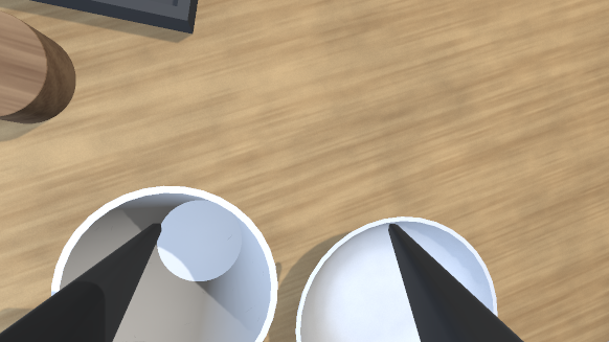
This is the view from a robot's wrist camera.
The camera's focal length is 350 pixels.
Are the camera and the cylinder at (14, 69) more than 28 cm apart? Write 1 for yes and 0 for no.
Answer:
0
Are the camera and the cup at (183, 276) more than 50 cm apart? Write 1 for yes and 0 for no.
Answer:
0
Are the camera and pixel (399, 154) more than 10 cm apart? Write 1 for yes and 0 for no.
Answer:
1
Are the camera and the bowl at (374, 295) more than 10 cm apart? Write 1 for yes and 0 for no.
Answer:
1
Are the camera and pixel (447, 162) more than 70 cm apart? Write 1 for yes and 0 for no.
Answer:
0
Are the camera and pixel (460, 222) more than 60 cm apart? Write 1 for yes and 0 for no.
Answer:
0
